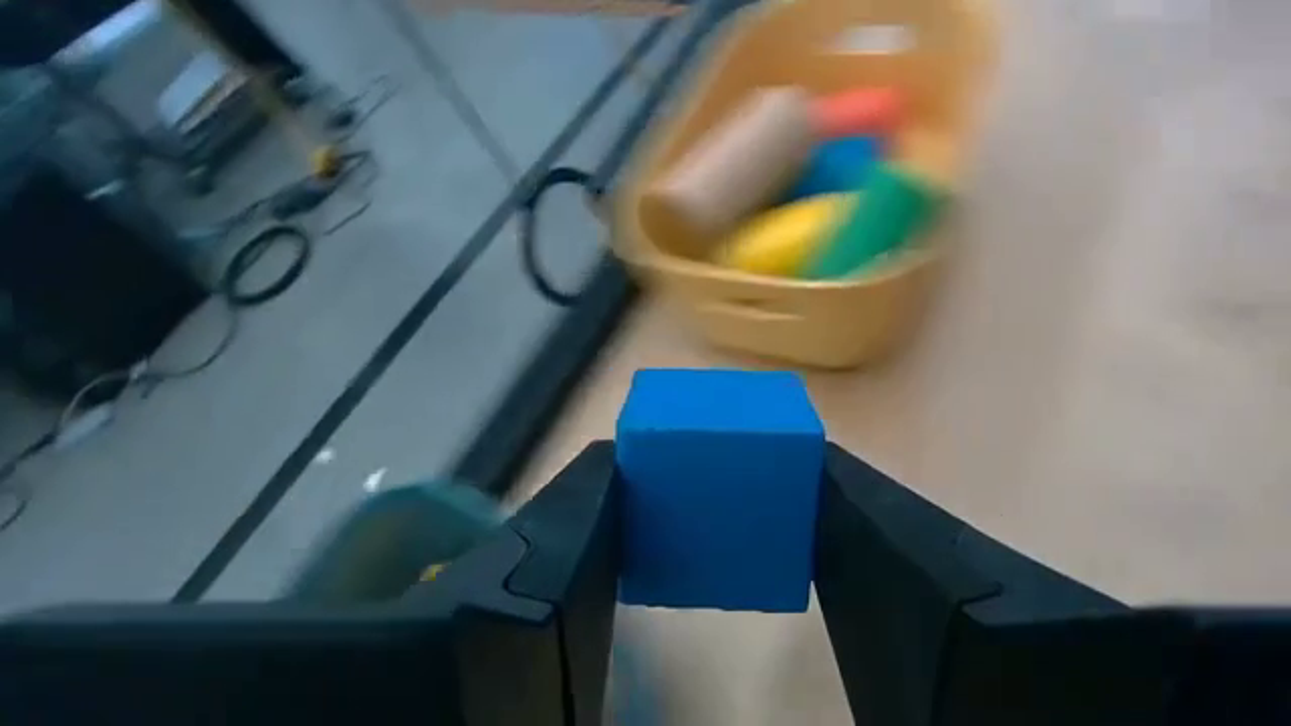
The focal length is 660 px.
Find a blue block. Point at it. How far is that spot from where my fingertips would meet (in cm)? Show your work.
Where the fingertips would meet: at (711, 484), depth ≈ 11.0 cm
Blue block: at (719, 446), depth ≈ 9.3 cm
Forward = object depth − fingertip depth = 9.3 − 11.0 = -1.7 cm
Right of the fingertips ≈ 0.0 cm
Down from the fingertips ≈ -0.8 cm
Total distance = √(forward² + right² + down²) = √((-1.7)² + 0.0² + (-0.8)²) = 1.9 cm
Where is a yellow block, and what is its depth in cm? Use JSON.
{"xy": [769, 249], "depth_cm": 23.6}
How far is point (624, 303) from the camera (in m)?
0.27
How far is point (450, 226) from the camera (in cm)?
171.9
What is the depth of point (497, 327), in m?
1.44
